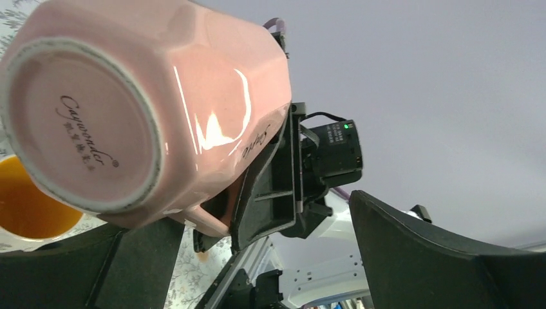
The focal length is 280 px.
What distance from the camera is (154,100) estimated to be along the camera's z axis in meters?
0.062

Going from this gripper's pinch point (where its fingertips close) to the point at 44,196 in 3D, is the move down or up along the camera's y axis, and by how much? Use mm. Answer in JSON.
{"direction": "down", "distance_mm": 24}

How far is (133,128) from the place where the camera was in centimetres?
6.5

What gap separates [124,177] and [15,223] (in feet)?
1.214

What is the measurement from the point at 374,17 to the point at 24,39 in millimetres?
705

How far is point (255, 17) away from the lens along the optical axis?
697 mm

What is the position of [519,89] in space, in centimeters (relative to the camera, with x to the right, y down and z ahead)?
(55.0, -15.2, 61.4)

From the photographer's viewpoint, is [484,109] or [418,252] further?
[484,109]

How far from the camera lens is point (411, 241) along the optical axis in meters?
0.085

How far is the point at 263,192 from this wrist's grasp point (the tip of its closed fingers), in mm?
35

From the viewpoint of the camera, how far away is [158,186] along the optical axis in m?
0.069

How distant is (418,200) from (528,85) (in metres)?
0.353

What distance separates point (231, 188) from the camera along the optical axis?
0.161m

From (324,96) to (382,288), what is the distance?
65.5 centimetres

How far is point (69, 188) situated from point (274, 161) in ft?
0.474

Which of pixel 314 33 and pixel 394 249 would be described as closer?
pixel 394 249

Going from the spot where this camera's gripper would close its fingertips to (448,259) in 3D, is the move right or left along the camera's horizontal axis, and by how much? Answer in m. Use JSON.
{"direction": "right", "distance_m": 0.045}

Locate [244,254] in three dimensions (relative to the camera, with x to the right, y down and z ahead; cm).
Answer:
(-7.9, 26.0, 74.1)

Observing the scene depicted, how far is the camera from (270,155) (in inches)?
7.13

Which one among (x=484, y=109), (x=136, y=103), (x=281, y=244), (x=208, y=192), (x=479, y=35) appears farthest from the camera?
(x=281, y=244)

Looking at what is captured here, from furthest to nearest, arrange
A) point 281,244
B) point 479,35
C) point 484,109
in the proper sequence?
1. point 281,244
2. point 484,109
3. point 479,35

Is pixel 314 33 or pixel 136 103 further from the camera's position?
pixel 314 33

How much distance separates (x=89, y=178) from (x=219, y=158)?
0.116 ft

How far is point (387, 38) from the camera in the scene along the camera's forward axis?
64.2 cm

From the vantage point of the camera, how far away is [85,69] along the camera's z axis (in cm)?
6.2

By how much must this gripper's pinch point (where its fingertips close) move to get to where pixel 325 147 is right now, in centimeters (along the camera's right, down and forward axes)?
(5.4, -2.9, 13.2)

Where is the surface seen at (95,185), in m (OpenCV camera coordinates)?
(-0.048, 0.007, 0.074)
